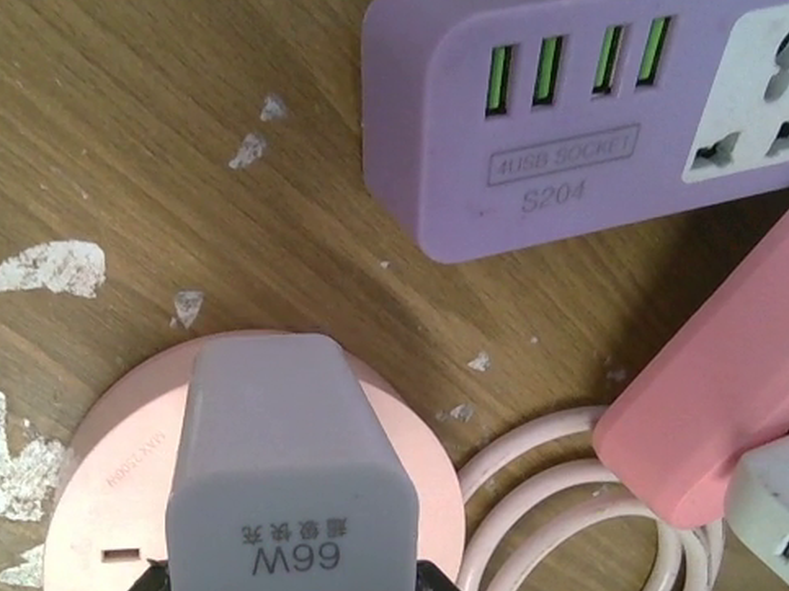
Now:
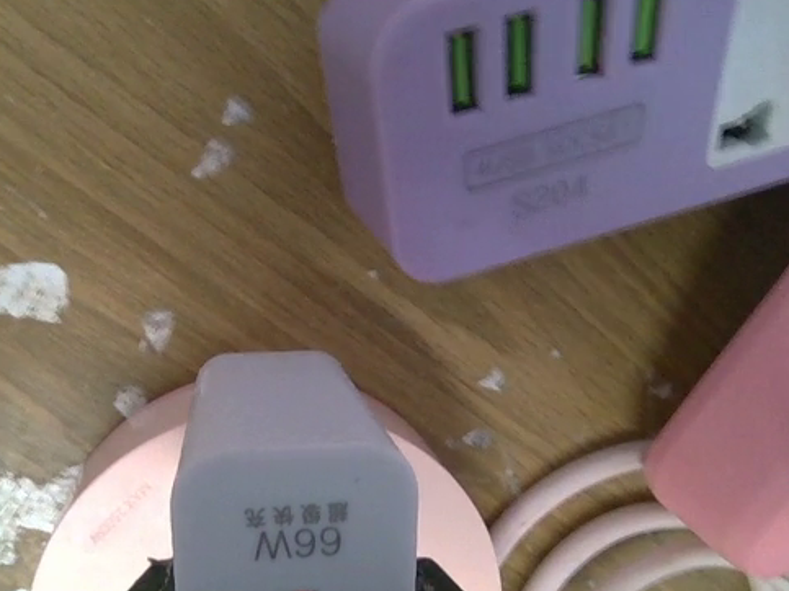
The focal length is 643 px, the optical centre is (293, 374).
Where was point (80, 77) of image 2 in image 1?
[128, 66]
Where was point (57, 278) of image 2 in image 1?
[96, 256]
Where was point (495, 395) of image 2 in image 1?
[480, 375]
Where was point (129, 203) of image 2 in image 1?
[168, 188]
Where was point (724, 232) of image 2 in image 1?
[680, 240]
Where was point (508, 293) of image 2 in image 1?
[499, 285]
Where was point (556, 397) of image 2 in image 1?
[531, 378]
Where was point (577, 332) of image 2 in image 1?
[553, 322]
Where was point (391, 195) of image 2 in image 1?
[426, 206]
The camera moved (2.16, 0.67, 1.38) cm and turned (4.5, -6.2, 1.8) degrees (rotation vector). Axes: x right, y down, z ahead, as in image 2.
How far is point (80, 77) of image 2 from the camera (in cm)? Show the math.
Same point in image 1: (128, 66)
Lens distortion: small
Without the rotation = (128, 66) rotated by (-4.5, 6.2, -1.8) degrees = (196, 136)
Parallax in x = 196 - 80 = 116 px
Pixels from centre = 196 - 293 = -97 px
Depth = (focal length * move right - pixels from centre * move ahead) / parallax = (643 * 2.16 - (-97) * 1.38) / 116 = (1388.88 - (-133.86)) / 116 = 1522.74 / 116 = 13.1 cm
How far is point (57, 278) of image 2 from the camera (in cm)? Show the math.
Same point in image 1: (96, 256)
Lens distortion: small
Without the rotation = (96, 256) rotated by (-4.5, 6.2, -1.8) degrees = (169, 315)
Parallax in x = 169 - 57 = 112 px
Pixels from centre = 169 - 293 = -124 px
Depth = (focal length * move right - pixels from centre * move ahead) / parallax = (643 * 2.16 - (-124) * 1.38) / 112 = (1388.88 - (-171.12)) / 112 = 1560 / 112 = 13.9 cm
